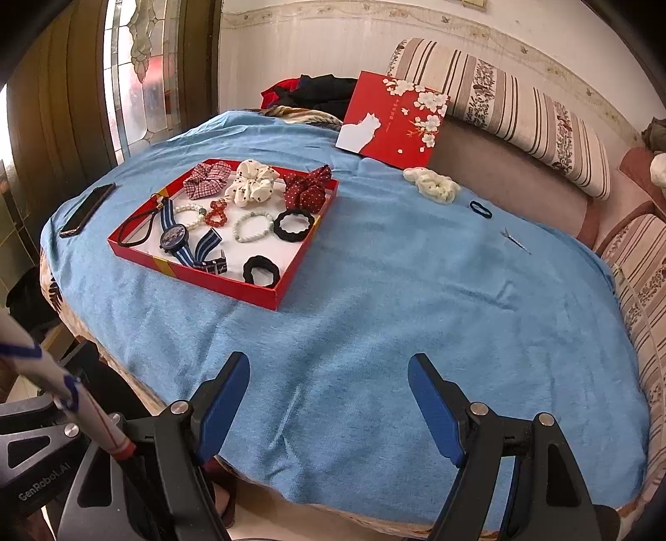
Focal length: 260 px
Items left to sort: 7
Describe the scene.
A blue cloth covers a bed or couch, with striped cushions along the back and right side. A shallow red box of hair ties, bracelets and a watch sits on it, near a red lid with white flowers. An open gripper reaches in from the bottom of the view.

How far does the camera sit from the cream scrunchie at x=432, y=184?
Estimated at 46.3 cm.

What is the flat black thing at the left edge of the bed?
It looks like a smartphone.

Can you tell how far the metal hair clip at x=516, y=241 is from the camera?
About 41.8 cm.

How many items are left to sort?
There are 7 items left to sort.

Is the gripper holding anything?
No, its jaws are open and empty.

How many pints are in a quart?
There are 2 pints in a quart.

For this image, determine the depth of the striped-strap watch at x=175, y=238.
Around 27.1 cm.

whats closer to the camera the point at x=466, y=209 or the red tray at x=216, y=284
Going with the red tray at x=216, y=284.

